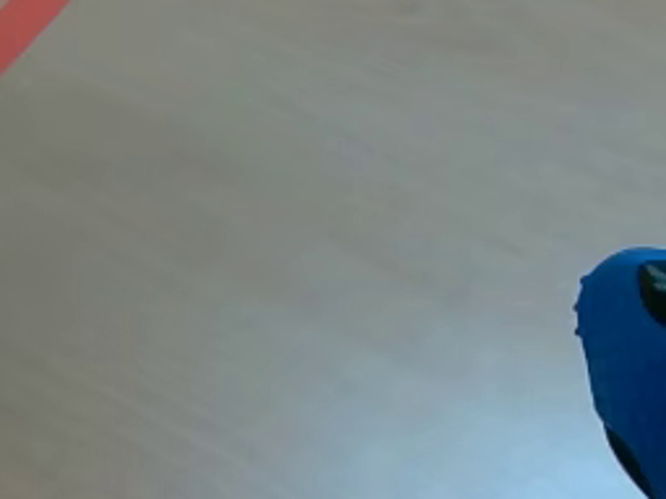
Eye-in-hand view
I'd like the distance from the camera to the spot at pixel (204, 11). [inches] Its depth is about 15.6 in.
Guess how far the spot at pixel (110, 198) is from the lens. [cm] Its depth is about 34.8 cm.
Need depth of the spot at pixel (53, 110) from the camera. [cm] The depth is 36.3 cm.
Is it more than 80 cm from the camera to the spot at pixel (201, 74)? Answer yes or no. no
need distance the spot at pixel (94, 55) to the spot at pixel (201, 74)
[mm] They're about 41 mm apart.
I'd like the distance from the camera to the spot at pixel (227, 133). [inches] Roughly 14.5 in.
